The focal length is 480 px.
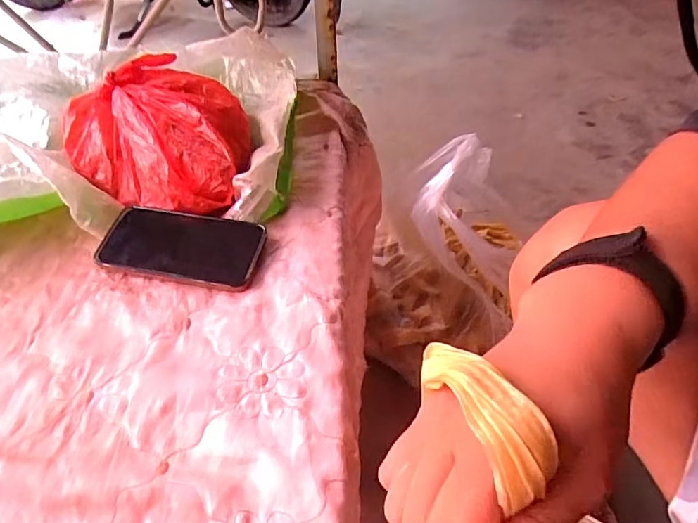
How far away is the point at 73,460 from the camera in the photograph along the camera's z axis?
34.3 cm

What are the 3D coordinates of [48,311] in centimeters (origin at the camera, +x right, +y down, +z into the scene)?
(-28.3, 4.7, 44.9)

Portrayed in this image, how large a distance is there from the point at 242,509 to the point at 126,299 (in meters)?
0.231

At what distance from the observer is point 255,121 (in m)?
0.598

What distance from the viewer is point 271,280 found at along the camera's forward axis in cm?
46.0

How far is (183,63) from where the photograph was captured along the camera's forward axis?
26.10 inches

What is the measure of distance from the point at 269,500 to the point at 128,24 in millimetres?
1787

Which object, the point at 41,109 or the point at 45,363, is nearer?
the point at 45,363

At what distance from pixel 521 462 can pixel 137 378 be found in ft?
1.063

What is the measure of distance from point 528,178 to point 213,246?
0.887 m

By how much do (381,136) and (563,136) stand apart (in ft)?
1.689

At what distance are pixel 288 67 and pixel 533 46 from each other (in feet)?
4.144

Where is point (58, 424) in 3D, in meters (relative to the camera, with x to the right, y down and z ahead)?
(-0.224, 0.126, 0.368)

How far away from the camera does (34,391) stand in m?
0.390

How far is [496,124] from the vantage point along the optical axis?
4.213ft

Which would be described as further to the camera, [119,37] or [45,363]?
[119,37]

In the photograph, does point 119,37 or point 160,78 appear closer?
point 160,78

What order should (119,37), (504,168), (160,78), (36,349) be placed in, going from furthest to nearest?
(119,37), (504,168), (160,78), (36,349)

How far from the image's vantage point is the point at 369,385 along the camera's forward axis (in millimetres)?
739

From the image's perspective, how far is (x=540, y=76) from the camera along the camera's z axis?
4.844 feet

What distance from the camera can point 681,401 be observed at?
35.9 cm

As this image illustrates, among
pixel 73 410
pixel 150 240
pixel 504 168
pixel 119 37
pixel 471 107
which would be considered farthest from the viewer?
pixel 119 37

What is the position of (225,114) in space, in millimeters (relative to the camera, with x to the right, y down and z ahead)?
(-143, -171, 557)
